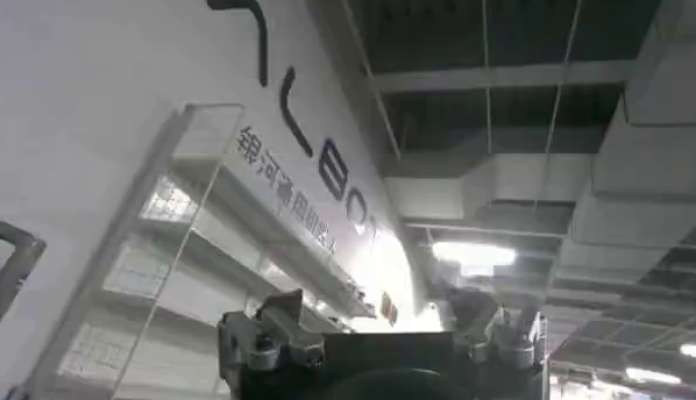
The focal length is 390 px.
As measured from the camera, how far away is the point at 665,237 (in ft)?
13.747

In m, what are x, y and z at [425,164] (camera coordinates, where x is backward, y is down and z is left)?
(-4.812, -0.443, -0.972)

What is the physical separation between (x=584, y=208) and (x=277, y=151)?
11.298 ft

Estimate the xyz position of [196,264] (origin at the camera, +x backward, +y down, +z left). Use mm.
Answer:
(-2033, 338, 793)

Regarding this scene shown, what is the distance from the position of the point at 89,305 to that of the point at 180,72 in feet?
3.592

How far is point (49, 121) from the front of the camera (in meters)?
1.364

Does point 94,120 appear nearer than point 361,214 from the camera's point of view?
Yes

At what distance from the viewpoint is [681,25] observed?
82.61 inches

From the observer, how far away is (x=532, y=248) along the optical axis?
6.279 meters

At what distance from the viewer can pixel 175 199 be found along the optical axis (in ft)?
5.972

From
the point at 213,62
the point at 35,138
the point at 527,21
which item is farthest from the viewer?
the point at 527,21

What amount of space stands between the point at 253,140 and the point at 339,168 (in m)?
1.364

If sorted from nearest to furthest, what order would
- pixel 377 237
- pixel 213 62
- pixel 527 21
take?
1. pixel 213 62
2. pixel 527 21
3. pixel 377 237

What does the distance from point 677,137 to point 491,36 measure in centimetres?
173.2

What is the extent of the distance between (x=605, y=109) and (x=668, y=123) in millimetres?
1321

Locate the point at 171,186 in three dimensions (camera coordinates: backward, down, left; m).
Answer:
(-1.800, -0.061, 0.811)

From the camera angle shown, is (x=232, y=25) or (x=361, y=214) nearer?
(x=232, y=25)

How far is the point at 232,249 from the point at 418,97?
126.12 inches

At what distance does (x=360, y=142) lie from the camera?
413.4cm

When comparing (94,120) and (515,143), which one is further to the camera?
(515,143)

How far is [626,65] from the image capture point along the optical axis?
118.76 inches

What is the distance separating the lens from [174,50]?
1.818 m

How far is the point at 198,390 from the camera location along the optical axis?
2134mm
